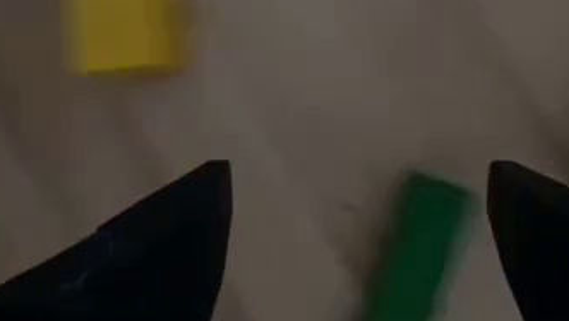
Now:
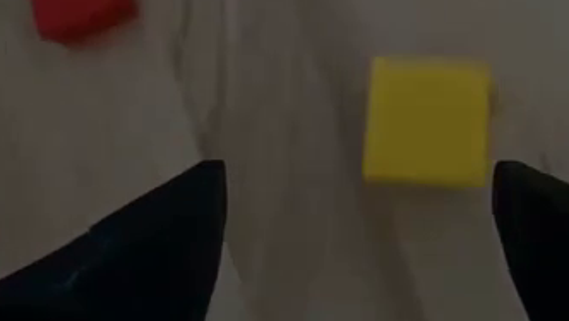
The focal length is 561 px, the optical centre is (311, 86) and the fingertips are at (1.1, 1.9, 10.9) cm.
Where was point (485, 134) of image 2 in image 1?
[163, 27]
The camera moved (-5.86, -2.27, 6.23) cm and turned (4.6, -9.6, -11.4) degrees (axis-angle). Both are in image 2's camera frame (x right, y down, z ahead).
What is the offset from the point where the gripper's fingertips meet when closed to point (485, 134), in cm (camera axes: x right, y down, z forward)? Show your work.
Same point in image 1: (163, 27)
Lens distortion: small
Corrected for the turn = (163, 27) rotated by (-4.6, 9.6, 11.4) degrees = (270, 55)
Parallax in x = 270 − 485 = -215 px
Pixels from centre = 270 − 311 = -41 px
Depth = (focal length × move right − pixels from centre × move ahead) / parallax = (561 × (-5.86) − (-41) × 6.23) / (-215) = (-3287.46 − (-255.43)) / (-215) = -3032.03 / (-215) = 14.1 cm
Right of the camera = (x − centre x) × depth / focal length = (485 − 311) × 14.1 / 561 = 4.4 cm
Down from the camera = (y − centre y) × depth / focal length = (134 − 86) × 14.1 / 561 = 1.2 cm
Offset = (right, down, depth) − fingertips = (4.4, 1.2, 14.1) − (1.1, 1.9, 10.9) = (3.3, -0.7, 3.2) cm
Is that point where the fingertips would close? no
